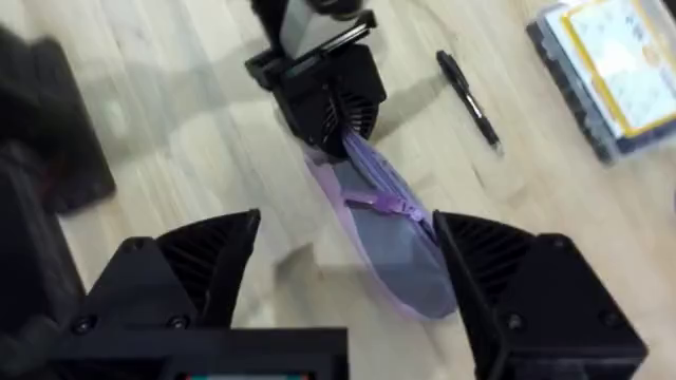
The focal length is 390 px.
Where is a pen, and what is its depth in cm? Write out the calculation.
Location: (454, 74)
Opposite edges: (440, 50), (501, 155)
Size in pixels = √((501 − 440)² + (155 − 50)²) = 121 px
Real size ≈ 14.3 cm
Depth = focal length × real size / size in pixels = 390 × 14.3 / 121 = 46.1 cm
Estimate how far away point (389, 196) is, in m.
0.345
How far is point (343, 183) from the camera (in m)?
0.381
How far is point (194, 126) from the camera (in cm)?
44.9
